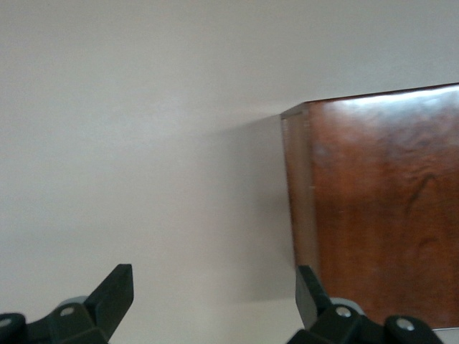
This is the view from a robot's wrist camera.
[request] How far into the scene is the brown table cover @ (387, 201), counting from the camera? (Unit: cm) A rough figure will do.
[reply] 37 cm
[request] teleop check: sideways distance from claw to the brown table cover @ (387, 201)? (Unit: cm) A rough figure will do.
[reply] Right 22 cm
